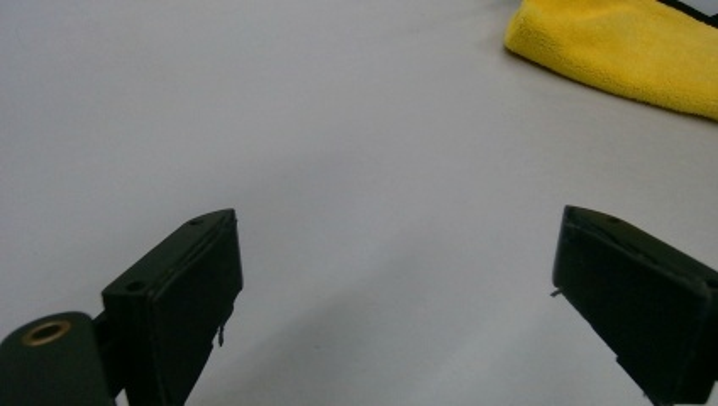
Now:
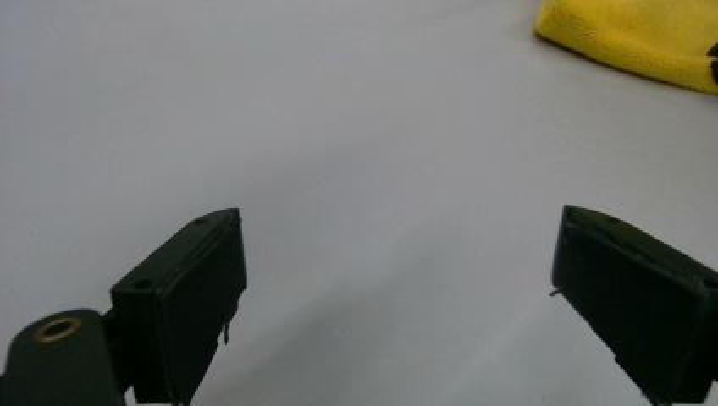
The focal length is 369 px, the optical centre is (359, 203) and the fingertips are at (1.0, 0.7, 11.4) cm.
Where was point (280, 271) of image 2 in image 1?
[273, 272]
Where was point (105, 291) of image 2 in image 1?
[97, 294]
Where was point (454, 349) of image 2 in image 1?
[446, 351]
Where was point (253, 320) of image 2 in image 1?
[248, 322]
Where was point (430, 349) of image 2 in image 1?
[423, 351]
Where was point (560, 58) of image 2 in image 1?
[529, 73]
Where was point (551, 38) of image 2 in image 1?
[519, 53]
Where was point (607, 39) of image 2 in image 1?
[570, 55]
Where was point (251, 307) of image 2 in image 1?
[246, 308]
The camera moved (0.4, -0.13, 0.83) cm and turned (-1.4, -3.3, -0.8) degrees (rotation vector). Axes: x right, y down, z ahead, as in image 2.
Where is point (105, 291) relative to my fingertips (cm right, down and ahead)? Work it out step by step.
In image 1: (97, 294)
Lens distortion: small
With the camera's turn undone = (97, 294) rotated by (1.4, 3.3, 0.8) degrees = (128, 278)
Parallax in x = 128 - 105 = 23 px
Pixels from centre = 128 - 359 = -231 px
Depth = (focal length * move right - pixels from centre * move ahead) / parallax = (369 * 0.4 - (-231) * 0.83) / 23 = (147.6 - (-191.73)) / 23 = 339.33 / 23 = 14.8 cm
Right of the camera = (x - centre x) * depth / focal length = (105 - 359) * 14.8 / 369 = -10.2 cm
Down from the camera = (y - centre y) * depth / focal length = (291 - 203) * 14.8 / 369 = 3.5 cm
Offset = (right, down, depth) - fingertips = (-10.2, 3.5, 14.8) - (1.0, 0.7, 11.4) = (-11.2, 2.8, 3.4) cm
Between the fingers? no
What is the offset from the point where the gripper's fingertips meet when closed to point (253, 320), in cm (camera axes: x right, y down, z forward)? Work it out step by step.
In image 1: (248, 322)
Lens distortion: small
With the camera's turn undone = (248, 322) rotated by (1.4, 3.3, 0.8) degrees = (270, 309)
Parallax in x = 270 - 253 = 17 px
Pixels from centre = 270 - 359 = -89 px
Depth = (focal length * move right - pixels from centre * move ahead) / parallax = (369 * 0.4 - (-89) * 0.83) / 17 = (147.6 - (-73.87)) / 17 = 221.47 / 17 = 13.0 cm
Right of the camera = (x - centre x) * depth / focal length = (253 - 359) * 13.0 / 369 = -3.7 cm
Down from the camera = (y - centre y) * depth / focal length = (320 - 203) * 13.0 / 369 = 4.1 cm
Offset = (right, down, depth) - fingertips = (-3.7, 4.1, 13.0) - (1.0, 0.7, 11.4) = (-4.7, 3.4, 1.6) cm
Between the fingers? no
